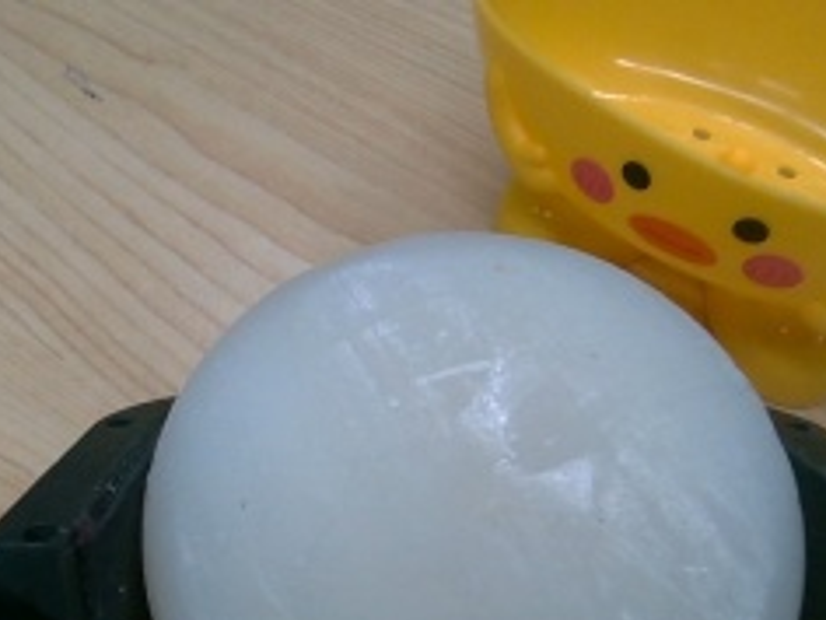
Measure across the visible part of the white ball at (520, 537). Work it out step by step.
Actual size ≈ 6.3 cm
Opposite edges: (145, 537), (799, 537)
Size in pixels = 799 - 145 = 654 px
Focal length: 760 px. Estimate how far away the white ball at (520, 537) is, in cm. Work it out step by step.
Depth = focal length * actual size / size in pixels = 760 * 6.3 / 654 = 7.3 cm
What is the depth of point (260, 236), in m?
0.187
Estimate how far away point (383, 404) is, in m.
0.070
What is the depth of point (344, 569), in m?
0.066
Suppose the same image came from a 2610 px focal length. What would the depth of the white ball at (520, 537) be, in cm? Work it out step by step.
Depth = focal length * actual size / size in pixels = 2610 * 6.3 / 654 = 25.1 cm
